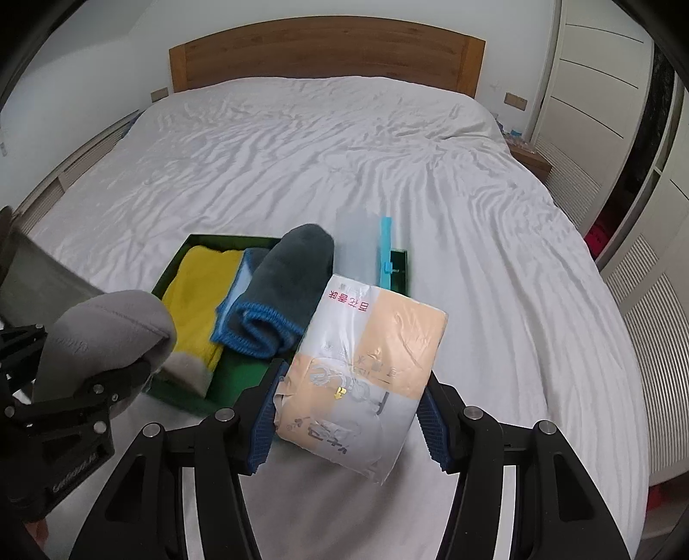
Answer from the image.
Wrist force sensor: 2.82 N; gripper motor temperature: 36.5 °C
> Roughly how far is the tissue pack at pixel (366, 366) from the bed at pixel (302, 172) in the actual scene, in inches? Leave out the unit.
15.9
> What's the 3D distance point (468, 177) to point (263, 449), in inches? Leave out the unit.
20.9
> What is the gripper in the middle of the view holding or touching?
It is holding a soft-looking pack in white and orange plastic wrapping between its two jaws.
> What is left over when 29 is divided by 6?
The remainder is 5, because 6 times 4 is 24.
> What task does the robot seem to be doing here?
It seems to be sorting household items into or out of a green box on a bed.
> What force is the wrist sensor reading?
2.82 N
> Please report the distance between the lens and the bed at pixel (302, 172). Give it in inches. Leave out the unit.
16.4
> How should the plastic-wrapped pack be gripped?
Gently by its sides, without crushing it.
